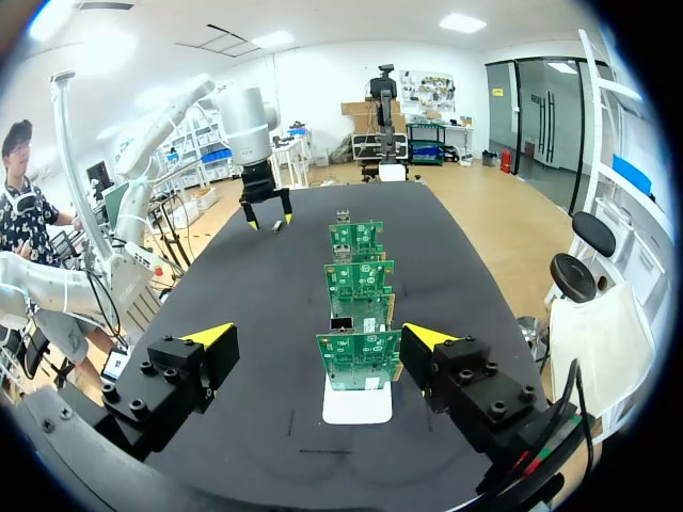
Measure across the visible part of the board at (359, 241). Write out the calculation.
Physical span ≈ 5.4 cm
Edges: (332, 243), (376, 241)
Span in pixels = √((376 − 332)² + (243 − 241)²) = 44 px
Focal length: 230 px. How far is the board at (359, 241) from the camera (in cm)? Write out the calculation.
Distance = focal length × physical span / span in pixels = 230 × 5.4 / 44 = 28.2 cm
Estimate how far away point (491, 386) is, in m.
0.05
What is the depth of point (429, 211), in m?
0.57
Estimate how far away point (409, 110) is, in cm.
340.1
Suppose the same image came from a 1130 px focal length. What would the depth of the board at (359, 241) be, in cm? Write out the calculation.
Distance = focal length × physical span / span in pixels = 1130 × 5.4 / 44 = 138.7 cm
